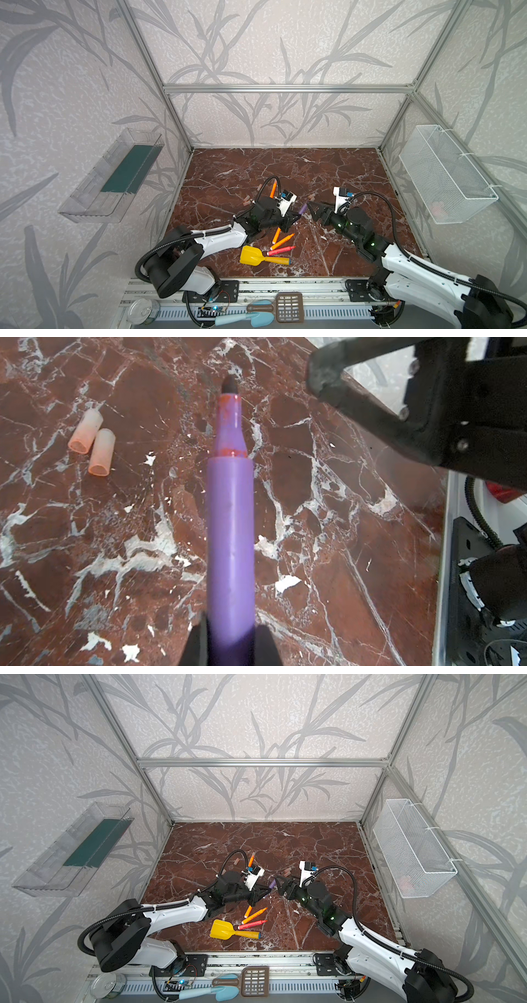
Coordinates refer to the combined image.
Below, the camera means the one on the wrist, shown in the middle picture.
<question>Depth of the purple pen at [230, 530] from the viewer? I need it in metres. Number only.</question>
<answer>0.089</answer>
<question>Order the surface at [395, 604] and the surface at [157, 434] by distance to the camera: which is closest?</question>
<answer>surface at [157, 434]</answer>
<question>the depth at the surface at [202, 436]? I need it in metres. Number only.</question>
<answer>0.301</answer>
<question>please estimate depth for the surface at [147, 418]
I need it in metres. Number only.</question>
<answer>0.277</answer>
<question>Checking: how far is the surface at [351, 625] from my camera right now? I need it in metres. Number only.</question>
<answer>0.283</answer>
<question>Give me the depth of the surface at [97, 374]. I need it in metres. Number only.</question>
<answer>0.273</answer>
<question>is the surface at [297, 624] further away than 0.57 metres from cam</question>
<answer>No</answer>
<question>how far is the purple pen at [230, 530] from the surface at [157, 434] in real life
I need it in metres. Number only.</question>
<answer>0.218</answer>
